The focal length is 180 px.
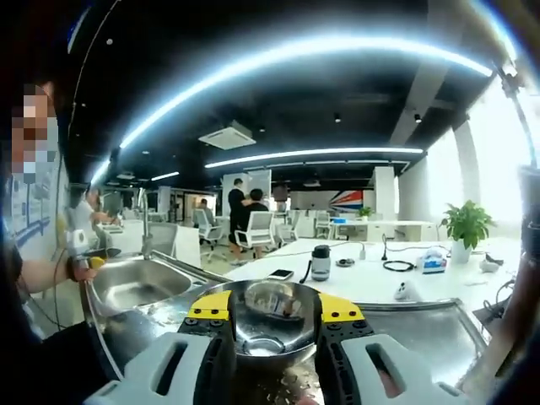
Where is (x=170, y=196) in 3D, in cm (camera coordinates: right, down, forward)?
(-370.2, -41.5, 527.7)

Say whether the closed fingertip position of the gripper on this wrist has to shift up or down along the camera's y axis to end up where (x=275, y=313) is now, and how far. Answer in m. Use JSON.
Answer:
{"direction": "down", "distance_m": 0.113}

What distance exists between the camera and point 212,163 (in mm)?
4759

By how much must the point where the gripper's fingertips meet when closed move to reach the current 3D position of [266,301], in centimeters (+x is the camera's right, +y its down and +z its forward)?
(-3.2, 9.6, 13.5)

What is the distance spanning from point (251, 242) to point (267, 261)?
1873 millimetres

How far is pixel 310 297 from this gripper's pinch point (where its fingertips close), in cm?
15.7

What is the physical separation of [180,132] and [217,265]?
2.746m

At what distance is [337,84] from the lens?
1.928 m

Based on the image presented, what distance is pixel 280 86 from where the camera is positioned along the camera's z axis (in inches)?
81.17

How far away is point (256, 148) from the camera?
13.677 feet

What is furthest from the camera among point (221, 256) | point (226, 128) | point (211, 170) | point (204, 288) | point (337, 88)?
point (211, 170)

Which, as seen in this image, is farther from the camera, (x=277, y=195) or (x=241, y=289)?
(x=277, y=195)

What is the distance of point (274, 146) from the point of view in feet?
13.376

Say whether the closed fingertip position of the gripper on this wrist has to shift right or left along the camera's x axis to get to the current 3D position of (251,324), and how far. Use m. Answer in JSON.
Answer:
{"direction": "left", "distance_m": 0.057}

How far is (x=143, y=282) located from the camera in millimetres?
580

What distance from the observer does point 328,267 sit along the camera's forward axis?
62.3 cm

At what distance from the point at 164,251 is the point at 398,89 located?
3.246 metres

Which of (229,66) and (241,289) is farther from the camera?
(229,66)

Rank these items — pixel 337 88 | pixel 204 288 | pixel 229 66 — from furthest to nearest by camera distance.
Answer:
pixel 337 88 > pixel 229 66 > pixel 204 288

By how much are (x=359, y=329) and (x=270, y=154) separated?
4472mm

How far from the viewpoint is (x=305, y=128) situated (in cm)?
323.8

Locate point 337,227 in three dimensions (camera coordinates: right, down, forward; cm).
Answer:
(139.7, 45.8, 414.0)

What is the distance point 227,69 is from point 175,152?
121.51 inches

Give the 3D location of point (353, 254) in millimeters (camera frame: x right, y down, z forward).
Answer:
(446, 277, 990)

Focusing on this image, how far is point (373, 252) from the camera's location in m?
0.977

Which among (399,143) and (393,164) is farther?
(393,164)

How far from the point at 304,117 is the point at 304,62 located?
1.293 m
